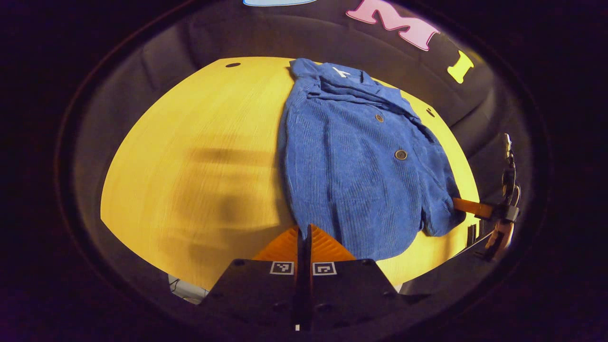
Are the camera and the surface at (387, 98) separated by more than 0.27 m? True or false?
True

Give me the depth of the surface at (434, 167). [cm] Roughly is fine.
24 cm

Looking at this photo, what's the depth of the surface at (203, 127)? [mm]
210 mm

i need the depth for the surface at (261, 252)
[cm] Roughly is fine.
9 cm

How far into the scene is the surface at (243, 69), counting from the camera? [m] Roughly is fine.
0.35 m

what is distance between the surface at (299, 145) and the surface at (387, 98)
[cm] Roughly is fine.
37 cm

